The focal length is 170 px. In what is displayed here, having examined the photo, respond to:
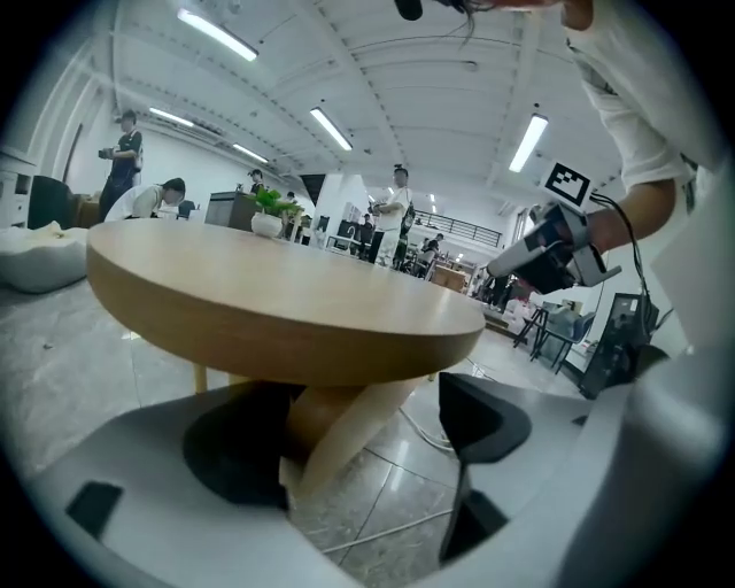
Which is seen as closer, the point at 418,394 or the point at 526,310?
the point at 418,394

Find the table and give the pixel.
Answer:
[275, 310]

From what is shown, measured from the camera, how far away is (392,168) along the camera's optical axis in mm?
3678

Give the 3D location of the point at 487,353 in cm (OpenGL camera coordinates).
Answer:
(120.6, -60.6, -147.9)

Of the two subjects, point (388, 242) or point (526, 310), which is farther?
point (526, 310)

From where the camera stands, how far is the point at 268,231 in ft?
0.985

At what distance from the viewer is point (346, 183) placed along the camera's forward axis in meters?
4.231

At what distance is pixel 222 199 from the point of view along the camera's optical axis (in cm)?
130.9

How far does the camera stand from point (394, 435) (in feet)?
1.464

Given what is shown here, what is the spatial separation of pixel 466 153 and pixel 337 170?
344.0 centimetres

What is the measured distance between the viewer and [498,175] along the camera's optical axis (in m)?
2.540

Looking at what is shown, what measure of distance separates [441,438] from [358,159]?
518.5cm

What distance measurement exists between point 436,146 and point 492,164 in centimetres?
108.9

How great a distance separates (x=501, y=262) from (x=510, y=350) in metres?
2.334

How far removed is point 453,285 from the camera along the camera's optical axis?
3.151m

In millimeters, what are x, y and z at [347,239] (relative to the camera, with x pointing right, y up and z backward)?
(-460, 1274, -4038)

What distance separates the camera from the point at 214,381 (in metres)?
0.399

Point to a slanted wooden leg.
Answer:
[345,424]
